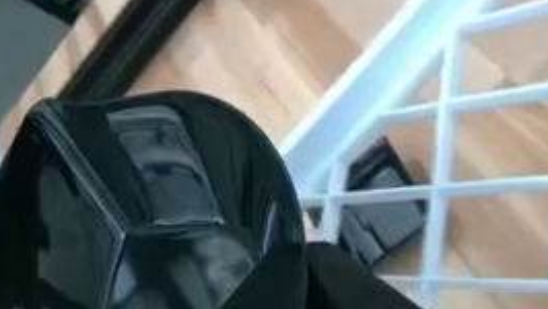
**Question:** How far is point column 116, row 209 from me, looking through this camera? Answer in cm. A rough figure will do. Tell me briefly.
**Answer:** From the lens, point column 116, row 209 is about 14 centimeters away.

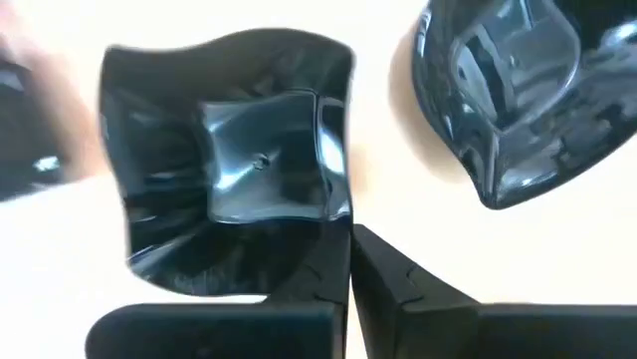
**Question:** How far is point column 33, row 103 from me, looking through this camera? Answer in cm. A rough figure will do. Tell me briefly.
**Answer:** From the lens, point column 33, row 103 is about 15 centimeters away.

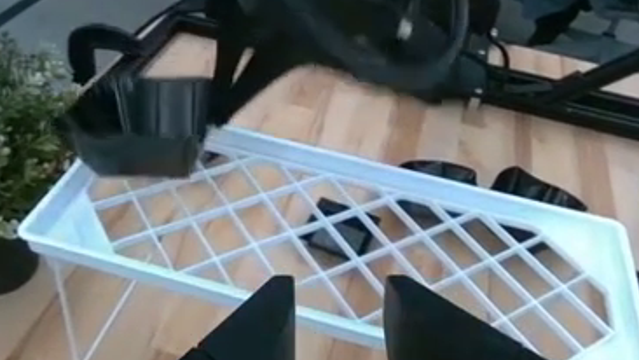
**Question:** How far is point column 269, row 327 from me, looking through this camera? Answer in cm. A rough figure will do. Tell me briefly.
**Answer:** From the lens, point column 269, row 327 is about 8 centimeters away.

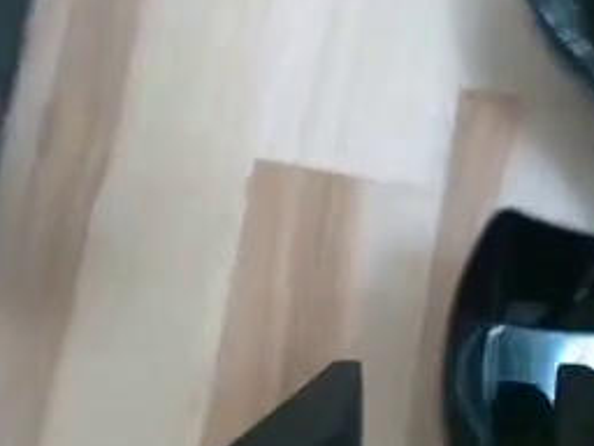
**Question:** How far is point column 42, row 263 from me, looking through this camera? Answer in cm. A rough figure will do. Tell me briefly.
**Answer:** From the lens, point column 42, row 263 is about 19 centimeters away.

